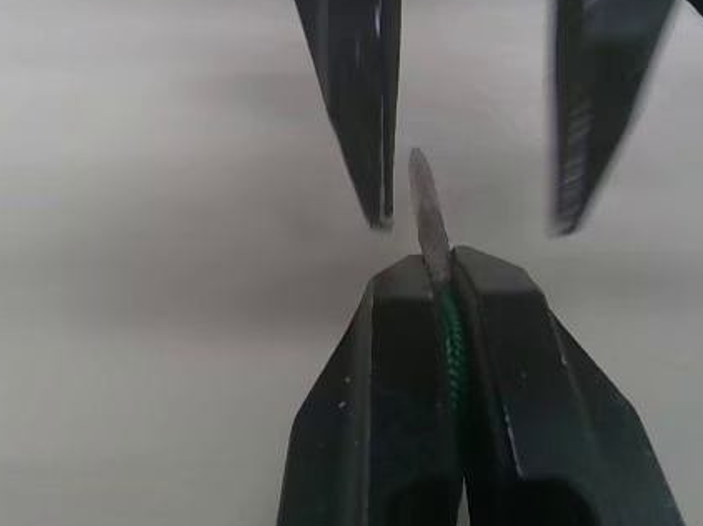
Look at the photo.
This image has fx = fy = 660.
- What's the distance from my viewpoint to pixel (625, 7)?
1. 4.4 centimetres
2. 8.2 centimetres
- 2. 8.2 centimetres
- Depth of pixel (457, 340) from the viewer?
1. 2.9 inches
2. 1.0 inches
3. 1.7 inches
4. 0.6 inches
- 1. 2.9 inches
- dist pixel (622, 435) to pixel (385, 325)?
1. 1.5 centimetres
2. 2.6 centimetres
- 2. 2.6 centimetres
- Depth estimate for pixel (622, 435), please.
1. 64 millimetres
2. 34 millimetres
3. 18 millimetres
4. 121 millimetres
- 1. 64 millimetres
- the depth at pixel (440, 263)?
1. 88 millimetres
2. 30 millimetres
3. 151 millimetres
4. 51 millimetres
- 1. 88 millimetres
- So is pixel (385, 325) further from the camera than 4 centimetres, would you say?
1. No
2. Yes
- 2. Yes
